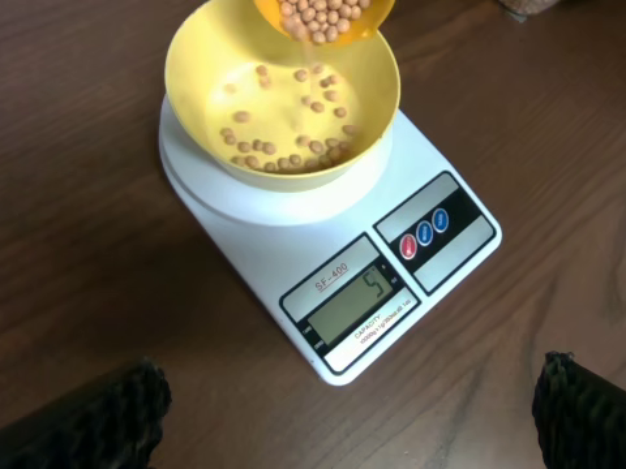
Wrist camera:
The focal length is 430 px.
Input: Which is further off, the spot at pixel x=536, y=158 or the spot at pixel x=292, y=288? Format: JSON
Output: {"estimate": "spot at pixel x=536, y=158"}
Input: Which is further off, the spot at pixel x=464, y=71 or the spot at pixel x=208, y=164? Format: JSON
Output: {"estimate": "spot at pixel x=464, y=71"}
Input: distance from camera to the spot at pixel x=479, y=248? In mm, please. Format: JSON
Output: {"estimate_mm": 268}
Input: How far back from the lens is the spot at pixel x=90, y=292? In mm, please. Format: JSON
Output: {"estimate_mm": 260}
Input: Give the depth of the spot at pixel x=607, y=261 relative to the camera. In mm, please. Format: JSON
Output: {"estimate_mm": 285}
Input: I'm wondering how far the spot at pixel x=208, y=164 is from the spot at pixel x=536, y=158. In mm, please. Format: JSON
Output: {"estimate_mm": 240}
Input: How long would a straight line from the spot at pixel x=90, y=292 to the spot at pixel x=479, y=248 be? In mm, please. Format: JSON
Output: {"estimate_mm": 240}
